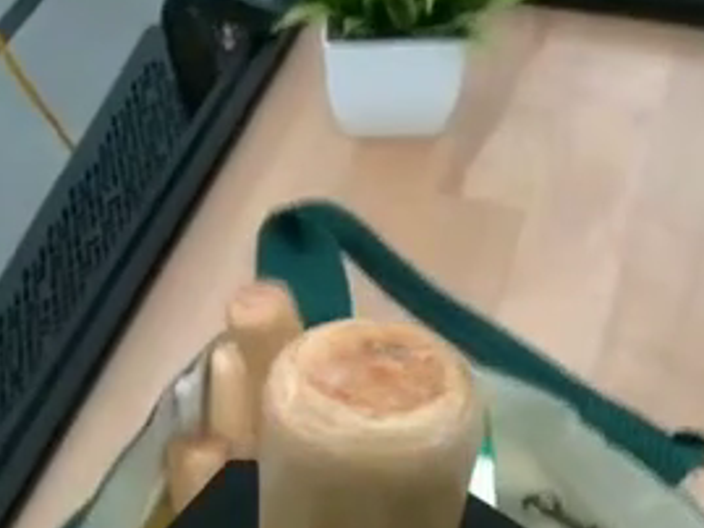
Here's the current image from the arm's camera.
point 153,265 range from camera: 41.3 centimeters.
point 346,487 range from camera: 6.5 centimeters.
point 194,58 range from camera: 52.5 centimeters.
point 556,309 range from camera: 39.2 centimeters.
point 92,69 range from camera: 184.2 centimeters.
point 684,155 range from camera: 44.6 centimeters.
